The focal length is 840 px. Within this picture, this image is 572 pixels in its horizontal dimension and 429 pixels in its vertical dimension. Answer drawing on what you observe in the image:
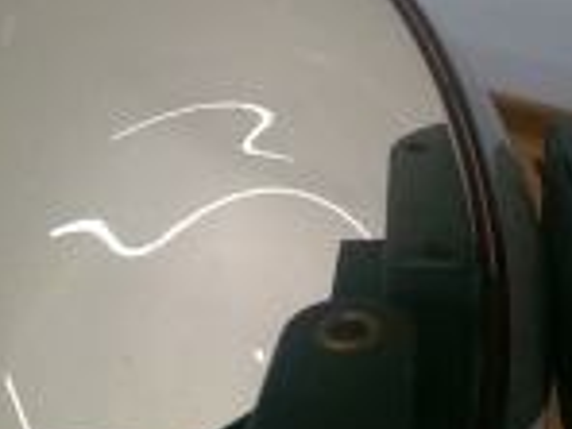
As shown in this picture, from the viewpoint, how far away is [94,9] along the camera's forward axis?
12.9 centimetres

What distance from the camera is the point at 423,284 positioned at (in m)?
0.07

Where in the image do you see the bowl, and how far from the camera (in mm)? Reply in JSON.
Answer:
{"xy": [59, 272], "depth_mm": 166}

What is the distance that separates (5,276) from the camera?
0.545ft

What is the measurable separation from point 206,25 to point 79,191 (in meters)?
0.05

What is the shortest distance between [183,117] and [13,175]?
0.120 feet

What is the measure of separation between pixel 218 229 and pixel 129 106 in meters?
0.03

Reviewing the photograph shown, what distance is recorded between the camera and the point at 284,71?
0.12 meters

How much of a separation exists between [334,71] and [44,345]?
0.288ft

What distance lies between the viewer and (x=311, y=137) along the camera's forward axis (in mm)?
128

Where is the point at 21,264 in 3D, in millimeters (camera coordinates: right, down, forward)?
(-47, 9, 166)

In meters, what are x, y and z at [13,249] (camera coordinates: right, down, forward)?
(-0.048, 0.006, 0.164)

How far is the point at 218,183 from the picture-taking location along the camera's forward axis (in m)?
0.14

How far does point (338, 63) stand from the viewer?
0.379 feet

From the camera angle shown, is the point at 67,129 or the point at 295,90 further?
the point at 67,129

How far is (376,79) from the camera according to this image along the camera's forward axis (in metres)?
0.11

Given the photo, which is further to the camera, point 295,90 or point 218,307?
point 218,307
